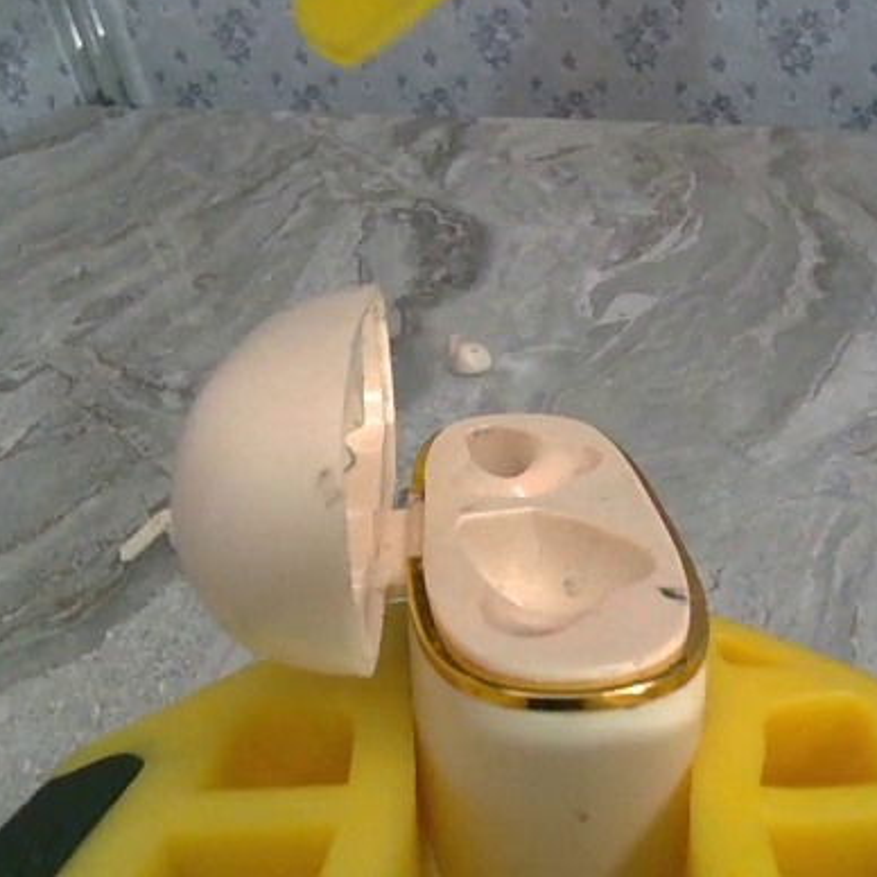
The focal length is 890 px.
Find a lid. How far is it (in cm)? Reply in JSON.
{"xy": [285, 521], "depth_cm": 6.0}
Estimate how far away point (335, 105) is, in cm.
72.4
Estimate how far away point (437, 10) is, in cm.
65.6
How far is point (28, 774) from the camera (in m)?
0.27
